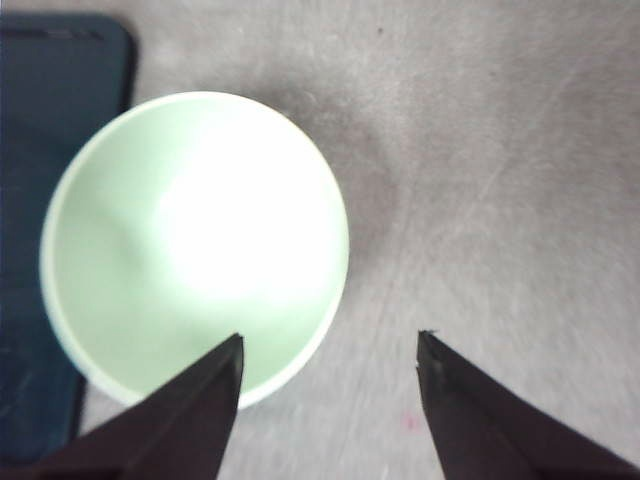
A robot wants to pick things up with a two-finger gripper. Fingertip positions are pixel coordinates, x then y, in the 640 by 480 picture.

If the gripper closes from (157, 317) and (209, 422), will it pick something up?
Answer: No

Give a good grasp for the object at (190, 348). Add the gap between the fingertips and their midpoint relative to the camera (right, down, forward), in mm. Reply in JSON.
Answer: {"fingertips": [[224, 170], [233, 85]], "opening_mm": 45, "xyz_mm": [-51, -57, 232]}

